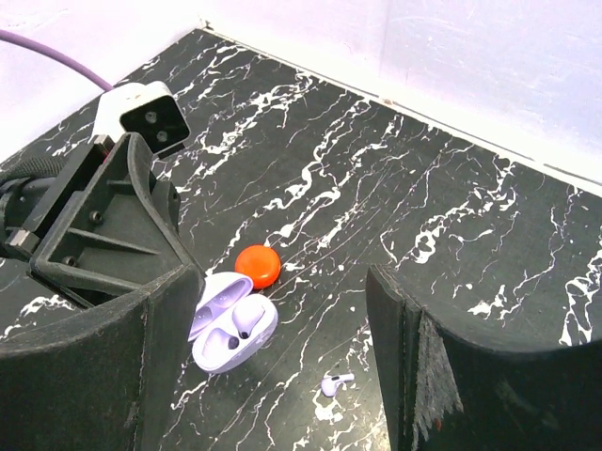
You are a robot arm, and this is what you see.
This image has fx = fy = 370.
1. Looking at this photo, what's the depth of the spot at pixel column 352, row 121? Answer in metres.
0.530
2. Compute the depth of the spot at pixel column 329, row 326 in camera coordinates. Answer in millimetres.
377
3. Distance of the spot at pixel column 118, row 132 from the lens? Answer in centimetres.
23.7
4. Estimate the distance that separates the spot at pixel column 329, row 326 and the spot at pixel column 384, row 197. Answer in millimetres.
175
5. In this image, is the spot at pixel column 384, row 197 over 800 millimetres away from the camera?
No
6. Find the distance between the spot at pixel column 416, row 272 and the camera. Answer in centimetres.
40.1
